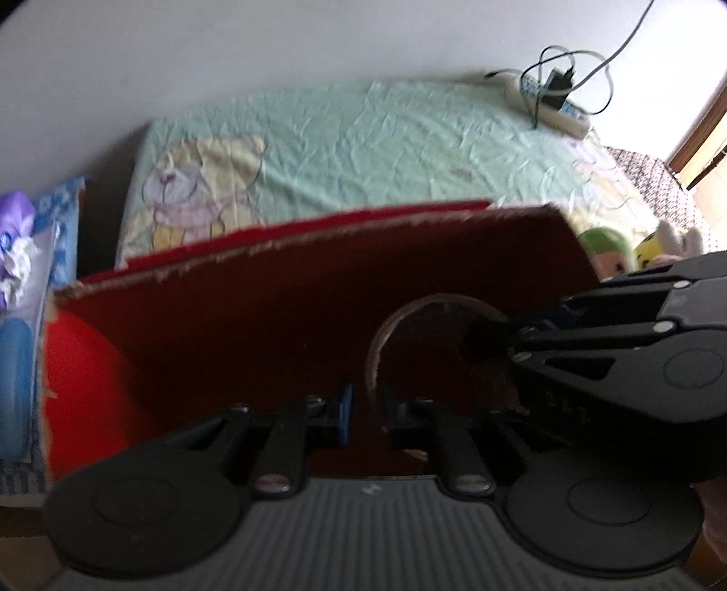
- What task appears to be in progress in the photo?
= Handling a ring-shaped object at a box
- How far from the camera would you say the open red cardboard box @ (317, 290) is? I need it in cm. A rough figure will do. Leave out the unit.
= 18
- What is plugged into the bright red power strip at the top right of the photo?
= The power strip is white rather than red, and a black plug is connected to it.
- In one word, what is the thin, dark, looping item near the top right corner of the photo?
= Cable
